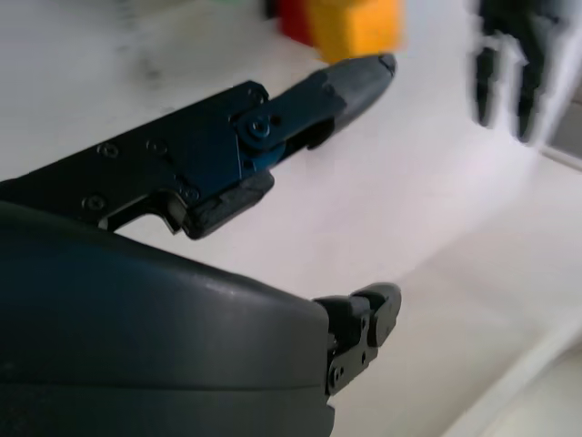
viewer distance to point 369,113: 44.1cm.
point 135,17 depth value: 25.2cm.
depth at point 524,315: 72.5cm.
